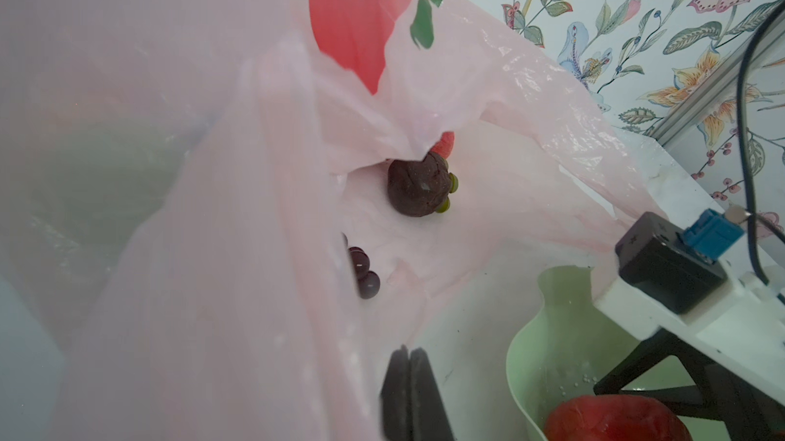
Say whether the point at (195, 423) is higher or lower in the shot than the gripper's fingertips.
In the shot, the point at (195, 423) appears lower than the gripper's fingertips.

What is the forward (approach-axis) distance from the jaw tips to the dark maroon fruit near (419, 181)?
Looks like 7.3 in.

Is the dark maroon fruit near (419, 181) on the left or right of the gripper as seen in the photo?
I'd say right.

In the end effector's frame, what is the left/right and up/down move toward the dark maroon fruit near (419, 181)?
Shift 0.4 in right and 1.3 in down.

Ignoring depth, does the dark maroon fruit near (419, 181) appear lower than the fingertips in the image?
No.

